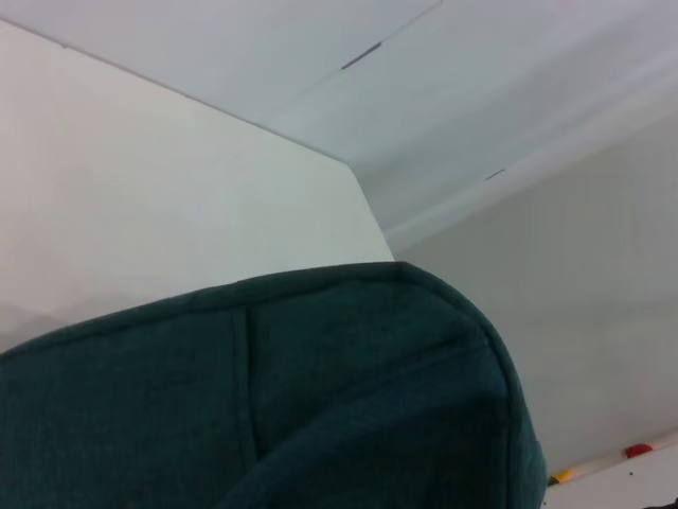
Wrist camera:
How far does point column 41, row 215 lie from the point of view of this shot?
33.6 centimetres
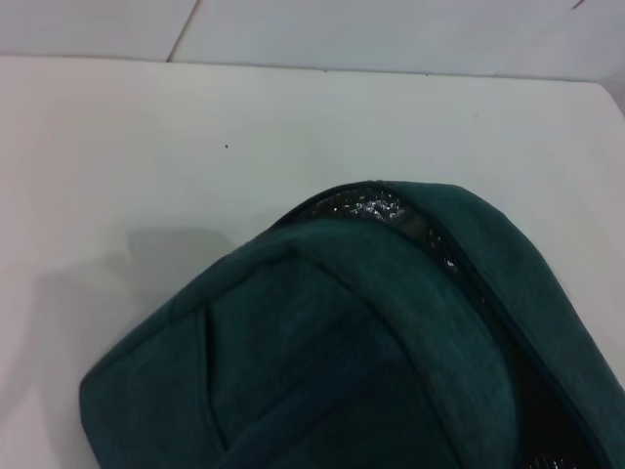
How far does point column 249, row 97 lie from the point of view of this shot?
43.4 centimetres
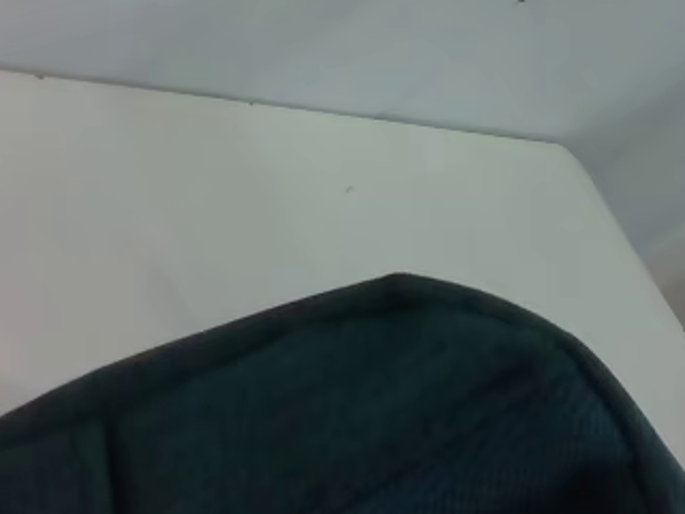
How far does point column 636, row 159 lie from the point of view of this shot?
100.5 centimetres
